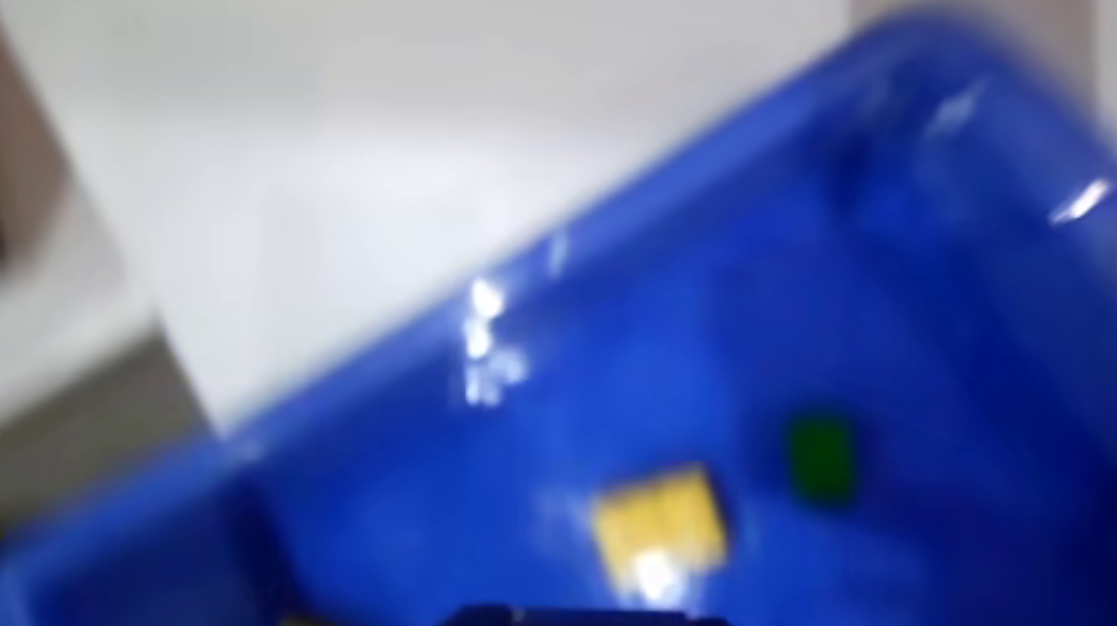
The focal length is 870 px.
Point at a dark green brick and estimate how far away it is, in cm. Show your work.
Location: (820, 454)
Edge pixels: (822, 414), (822, 504)
Apparent size = 504 - 414 = 90 px
Actual size ≈ 1.8 cm
Distance from the camera = focal length × actual size / apparent size = 870 × 1.8 / 90 = 17.4 cm
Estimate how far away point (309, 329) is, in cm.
21.0
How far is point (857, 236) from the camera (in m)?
0.18
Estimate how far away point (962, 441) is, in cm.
17.5
